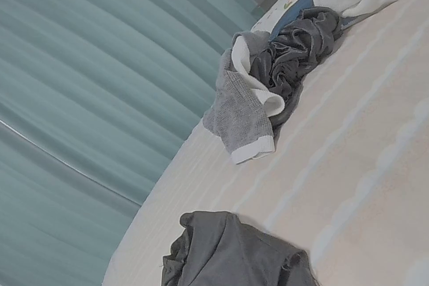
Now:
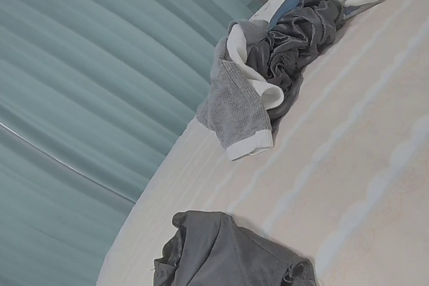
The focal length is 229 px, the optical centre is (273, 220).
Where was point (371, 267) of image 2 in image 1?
[358, 255]
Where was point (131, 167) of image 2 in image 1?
[134, 169]
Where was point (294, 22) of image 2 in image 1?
[294, 34]
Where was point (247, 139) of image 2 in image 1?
[250, 144]
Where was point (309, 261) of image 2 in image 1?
[305, 252]
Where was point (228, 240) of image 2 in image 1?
[233, 236]
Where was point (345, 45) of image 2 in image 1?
[342, 55]
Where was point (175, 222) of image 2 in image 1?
[182, 221]
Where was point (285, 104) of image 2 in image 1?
[285, 111]
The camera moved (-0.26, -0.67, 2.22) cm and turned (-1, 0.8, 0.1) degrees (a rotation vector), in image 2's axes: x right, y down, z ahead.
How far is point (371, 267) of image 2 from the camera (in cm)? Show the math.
Match in image 1: (358, 255)
Lens distortion: too large to triangulate
Depth ≈ 13.1 cm
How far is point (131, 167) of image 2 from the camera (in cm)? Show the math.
Match in image 1: (134, 169)
Lens distortion: too large to triangulate
Depth ≈ 142.7 cm
